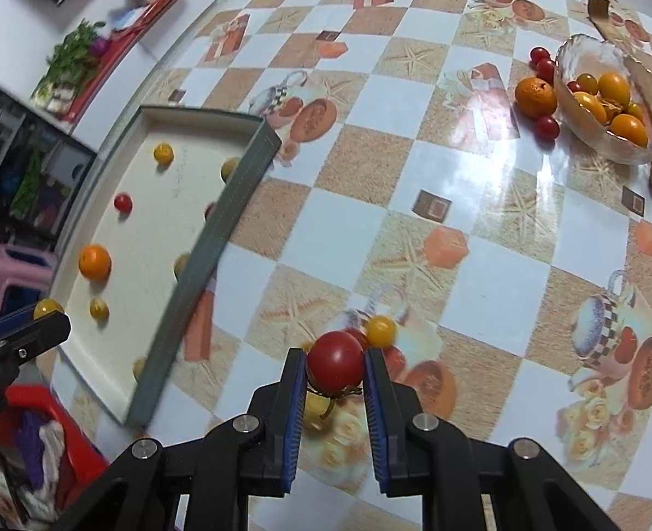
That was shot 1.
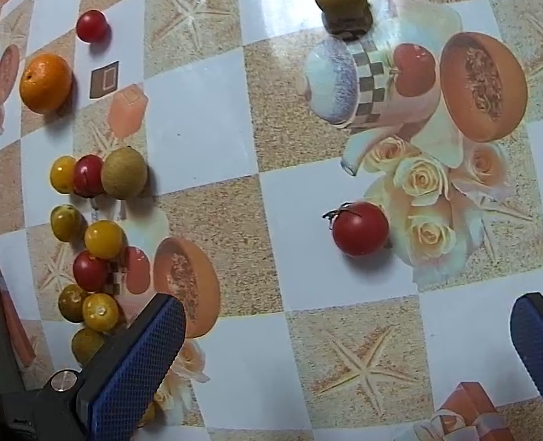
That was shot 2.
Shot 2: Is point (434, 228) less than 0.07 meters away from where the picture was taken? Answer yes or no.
no
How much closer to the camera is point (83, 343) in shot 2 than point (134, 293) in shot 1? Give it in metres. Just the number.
0.091
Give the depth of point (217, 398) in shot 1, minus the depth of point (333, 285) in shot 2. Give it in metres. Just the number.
0.070
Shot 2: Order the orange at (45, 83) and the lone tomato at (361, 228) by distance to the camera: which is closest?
lone tomato
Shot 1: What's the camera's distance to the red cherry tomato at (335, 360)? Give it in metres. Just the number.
0.104
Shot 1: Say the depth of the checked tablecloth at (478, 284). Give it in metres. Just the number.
0.208
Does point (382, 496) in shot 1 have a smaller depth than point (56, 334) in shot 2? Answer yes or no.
yes
